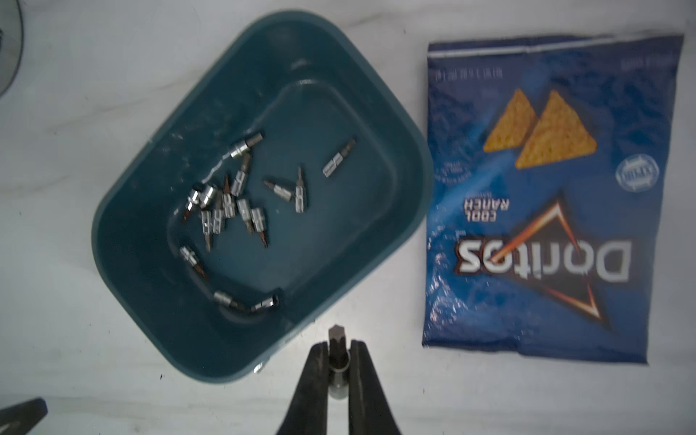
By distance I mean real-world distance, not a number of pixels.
Query: Pixel (255,255) and pixel (489,307): distance?
Result: About 0.213 meters
Query: Pixel (549,255) and pixel (276,363): distance?
Result: About 0.262 meters
Query: Pixel (178,73) and pixel (500,306): distance?
Result: About 0.347 meters
Query: Can you tell how far pixel (549,255) is from the camera?
Result: About 0.190 meters
Query: What is the distance between the camera and pixel (489,307)?
Result: About 0.201 meters
Query: camera to pixel (128,242) distance pls
Result: About 0.202 meters
Query: Looking at this photo, what's the depth of pixel (276,363)?
Result: About 0.249 meters
